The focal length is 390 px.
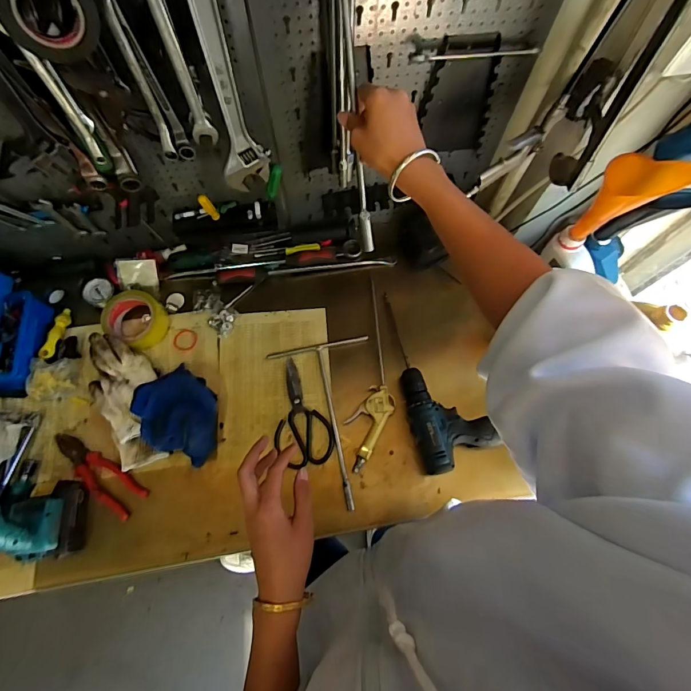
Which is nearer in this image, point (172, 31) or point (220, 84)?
point (172, 31)

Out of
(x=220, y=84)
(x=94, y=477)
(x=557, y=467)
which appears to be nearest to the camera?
(x=557, y=467)

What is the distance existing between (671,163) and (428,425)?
49.3cm

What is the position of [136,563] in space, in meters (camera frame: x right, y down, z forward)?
(-0.336, 0.350, 0.633)

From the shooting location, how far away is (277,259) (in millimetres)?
818

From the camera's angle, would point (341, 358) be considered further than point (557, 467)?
Yes

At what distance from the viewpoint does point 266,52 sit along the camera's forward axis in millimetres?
502

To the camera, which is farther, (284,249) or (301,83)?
(284,249)

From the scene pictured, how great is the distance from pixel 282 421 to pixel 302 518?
321 millimetres

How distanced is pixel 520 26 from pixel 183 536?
906mm

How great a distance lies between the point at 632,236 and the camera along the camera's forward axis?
1.019 m

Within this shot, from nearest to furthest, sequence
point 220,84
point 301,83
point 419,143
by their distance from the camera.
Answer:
point 419,143 < point 220,84 < point 301,83

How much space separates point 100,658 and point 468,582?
4.997 ft

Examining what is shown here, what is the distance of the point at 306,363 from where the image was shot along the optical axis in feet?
2.474

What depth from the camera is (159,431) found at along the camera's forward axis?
643 mm

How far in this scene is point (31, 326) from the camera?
702 mm

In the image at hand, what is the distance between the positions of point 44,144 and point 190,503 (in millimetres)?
549

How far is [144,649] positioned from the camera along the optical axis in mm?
1273

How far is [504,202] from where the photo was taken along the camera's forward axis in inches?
30.38

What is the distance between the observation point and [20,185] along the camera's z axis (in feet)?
1.983

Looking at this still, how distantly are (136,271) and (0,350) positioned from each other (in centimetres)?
26.1

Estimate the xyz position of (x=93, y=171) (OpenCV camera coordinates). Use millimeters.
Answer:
(-356, -246, 557)

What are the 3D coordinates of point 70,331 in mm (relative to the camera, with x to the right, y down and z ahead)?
(-533, -27, 762)
